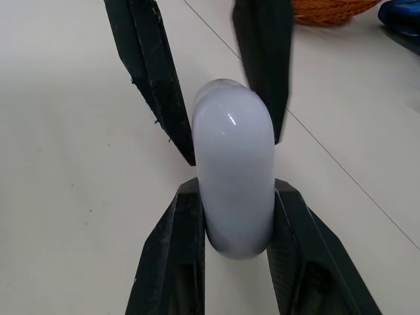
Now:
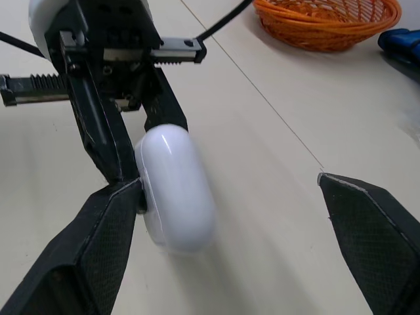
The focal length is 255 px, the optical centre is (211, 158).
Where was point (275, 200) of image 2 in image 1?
hidden
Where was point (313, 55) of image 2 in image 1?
[309, 29]
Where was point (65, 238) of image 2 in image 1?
on the gripper
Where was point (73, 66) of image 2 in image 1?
moved
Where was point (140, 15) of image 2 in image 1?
moved
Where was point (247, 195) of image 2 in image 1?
hidden
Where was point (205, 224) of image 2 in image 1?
moved
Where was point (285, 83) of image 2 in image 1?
hidden
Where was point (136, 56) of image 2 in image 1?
moved
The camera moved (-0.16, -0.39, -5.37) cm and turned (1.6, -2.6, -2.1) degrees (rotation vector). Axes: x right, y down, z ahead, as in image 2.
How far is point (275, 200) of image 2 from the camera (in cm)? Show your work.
In image 1: hidden, so can't triangulate
Estimated depth ≈ 26.4 cm
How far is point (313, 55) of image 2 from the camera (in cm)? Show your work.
In image 1: (309, 29)
Lens distortion: small
With the camera's turn undone = (309, 29) rotated by (-1.6, 2.6, 2.1) degrees = (326, 39)
Parallax in y = 39 − 55 = -16 px
Pixels from centre = 39 − 158 = -119 px
Depth = (focal length × move down − pixels from centre × move ahead) / parallax = (255 × (-0.39) − (-119) × (-5.37)) / (-16) = (-99.45 − 639.03) / (-16) = -738.48 / (-16) = 46.2 cm
